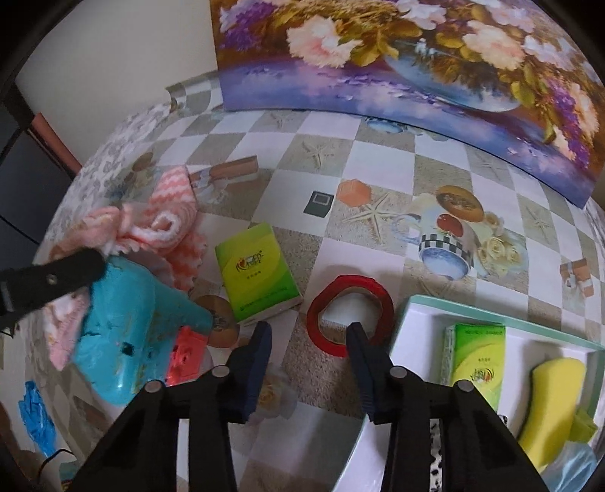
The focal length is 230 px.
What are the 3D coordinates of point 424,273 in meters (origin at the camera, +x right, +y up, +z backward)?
(0.090, -0.006, -0.161)

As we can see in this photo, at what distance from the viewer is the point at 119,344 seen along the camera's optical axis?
0.268 ft

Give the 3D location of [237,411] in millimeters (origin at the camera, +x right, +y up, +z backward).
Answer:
(-23, -48, -64)

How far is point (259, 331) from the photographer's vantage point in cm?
10.8

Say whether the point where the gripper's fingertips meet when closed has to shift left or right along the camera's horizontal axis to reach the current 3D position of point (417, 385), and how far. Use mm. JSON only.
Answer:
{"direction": "right", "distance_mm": 38}

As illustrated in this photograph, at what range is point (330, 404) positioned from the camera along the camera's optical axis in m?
0.137

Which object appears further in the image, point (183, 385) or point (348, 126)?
point (348, 126)

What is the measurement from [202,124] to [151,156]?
9.6 centimetres

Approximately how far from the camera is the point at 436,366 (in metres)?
0.133

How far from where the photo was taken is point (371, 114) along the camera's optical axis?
23.1 cm

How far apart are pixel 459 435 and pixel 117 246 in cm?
17.3

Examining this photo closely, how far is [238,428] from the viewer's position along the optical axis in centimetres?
13.6

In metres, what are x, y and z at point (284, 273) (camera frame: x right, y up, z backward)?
(-0.014, -0.005, -0.152)

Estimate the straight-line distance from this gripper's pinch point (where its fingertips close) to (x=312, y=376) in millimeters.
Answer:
42

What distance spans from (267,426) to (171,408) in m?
0.099

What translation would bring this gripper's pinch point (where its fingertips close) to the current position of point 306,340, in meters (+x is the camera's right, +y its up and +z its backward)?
(-0.001, -0.015, -0.027)

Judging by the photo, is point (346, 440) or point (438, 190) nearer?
point (346, 440)

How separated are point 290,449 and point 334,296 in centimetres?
11.6

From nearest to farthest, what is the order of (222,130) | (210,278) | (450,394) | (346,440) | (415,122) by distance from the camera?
(450,394) → (346,440) → (210,278) → (415,122) → (222,130)

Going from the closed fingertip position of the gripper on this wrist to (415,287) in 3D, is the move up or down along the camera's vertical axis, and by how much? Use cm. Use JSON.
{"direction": "up", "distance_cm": 2.1}

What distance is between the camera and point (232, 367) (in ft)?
0.270

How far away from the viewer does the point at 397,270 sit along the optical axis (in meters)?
0.165

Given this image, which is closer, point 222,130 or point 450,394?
point 450,394

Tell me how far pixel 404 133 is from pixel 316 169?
120mm

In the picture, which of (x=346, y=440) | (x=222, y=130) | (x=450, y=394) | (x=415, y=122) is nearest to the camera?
(x=450, y=394)

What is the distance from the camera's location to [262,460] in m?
0.125

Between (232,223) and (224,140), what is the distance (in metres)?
0.138
